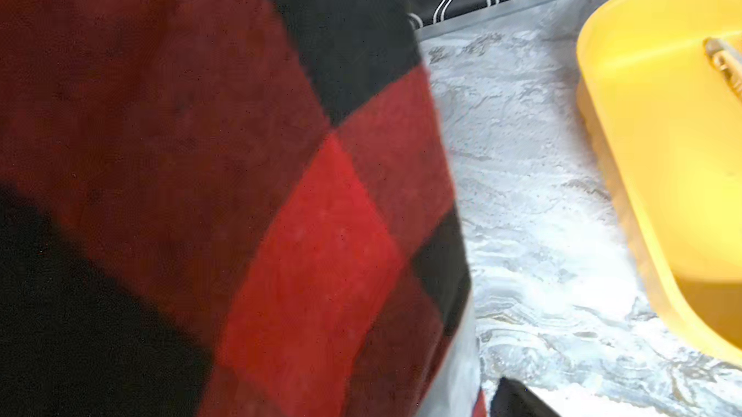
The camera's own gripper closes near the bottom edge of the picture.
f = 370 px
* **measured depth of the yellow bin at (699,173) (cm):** 26.6
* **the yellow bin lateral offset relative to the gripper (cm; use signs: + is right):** 27.2
